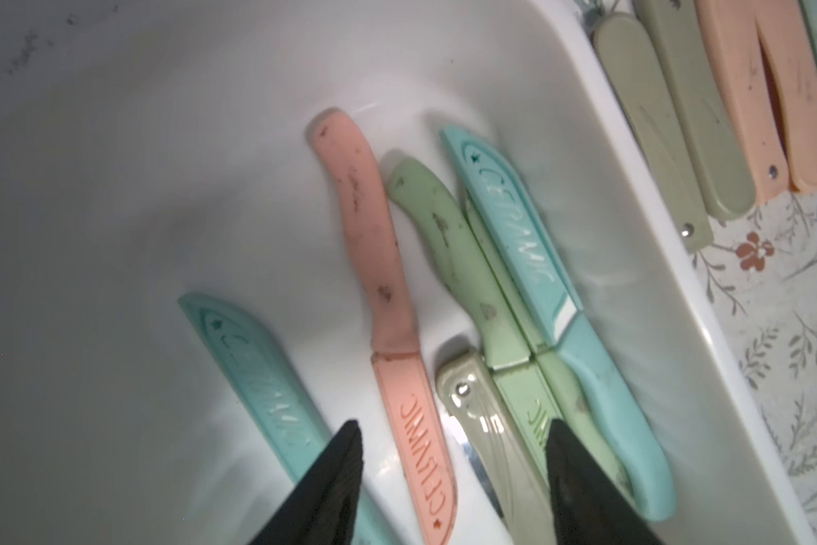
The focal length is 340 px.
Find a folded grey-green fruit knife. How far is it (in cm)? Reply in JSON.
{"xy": [487, 444], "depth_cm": 14.1}
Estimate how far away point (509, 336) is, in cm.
13.9
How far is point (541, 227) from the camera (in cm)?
13.1
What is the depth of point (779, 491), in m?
0.096
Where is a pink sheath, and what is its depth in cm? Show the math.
Location: (422, 444)
Endpoints: (398, 454), (445, 441)
Size in the image = √((445 - 398)² + (454 - 441)²) = 49 px
True size ≈ 1.9 cm
Distance from the camera = focal length · true size / size in the image = 340 · 1.9 / 49 = 13.2 cm
